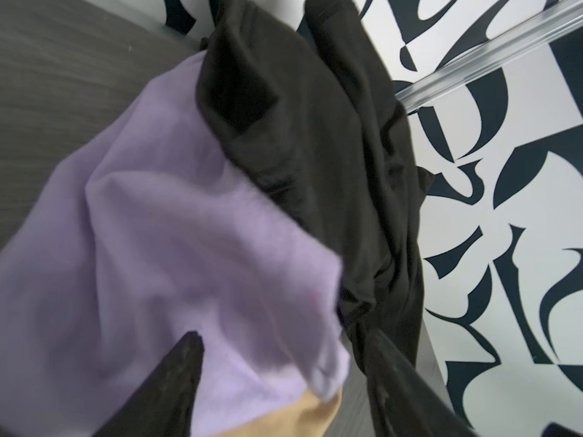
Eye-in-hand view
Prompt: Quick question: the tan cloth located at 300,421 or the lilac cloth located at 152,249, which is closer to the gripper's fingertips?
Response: The lilac cloth.

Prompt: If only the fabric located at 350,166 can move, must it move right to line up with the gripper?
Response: No.

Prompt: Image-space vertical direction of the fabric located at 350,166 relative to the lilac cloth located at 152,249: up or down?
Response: Up.

